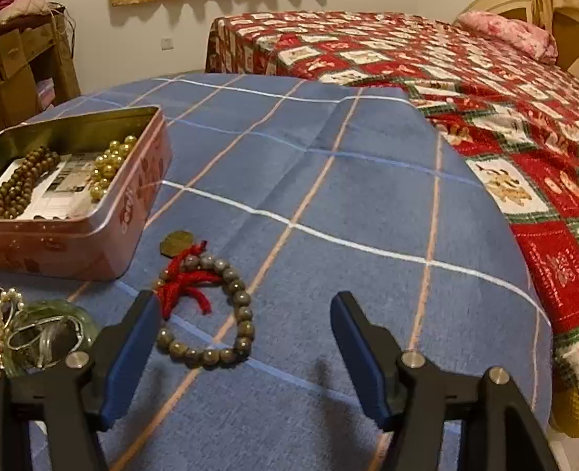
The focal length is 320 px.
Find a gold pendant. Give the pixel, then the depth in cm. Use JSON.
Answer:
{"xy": [175, 242], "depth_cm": 19.1}

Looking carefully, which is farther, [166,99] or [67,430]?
[166,99]

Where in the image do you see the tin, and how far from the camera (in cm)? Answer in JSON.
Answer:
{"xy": [69, 245], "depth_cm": 14.3}

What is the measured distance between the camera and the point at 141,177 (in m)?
0.19

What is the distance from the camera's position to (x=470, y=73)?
0.55 meters

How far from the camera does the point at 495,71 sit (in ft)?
2.12

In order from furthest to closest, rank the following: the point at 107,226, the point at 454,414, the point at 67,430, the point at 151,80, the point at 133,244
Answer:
the point at 151,80, the point at 133,244, the point at 107,226, the point at 454,414, the point at 67,430

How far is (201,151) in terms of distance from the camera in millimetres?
270

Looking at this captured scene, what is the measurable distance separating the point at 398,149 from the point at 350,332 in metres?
0.20

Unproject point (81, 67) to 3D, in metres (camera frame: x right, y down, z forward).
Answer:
(-1.397, -1.157, 1.619)

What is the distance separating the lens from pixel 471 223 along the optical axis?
0.20 metres

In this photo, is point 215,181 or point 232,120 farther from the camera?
point 232,120

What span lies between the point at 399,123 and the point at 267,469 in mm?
282

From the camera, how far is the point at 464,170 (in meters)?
0.23

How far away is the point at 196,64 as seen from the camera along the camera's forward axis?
78.08 inches

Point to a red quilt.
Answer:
(511, 109)

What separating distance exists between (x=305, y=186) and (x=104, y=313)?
16.1cm

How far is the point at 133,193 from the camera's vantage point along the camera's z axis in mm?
182

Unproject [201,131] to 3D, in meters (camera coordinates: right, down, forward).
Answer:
(-0.086, -0.104, 0.297)

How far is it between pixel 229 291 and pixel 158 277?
0.141 ft
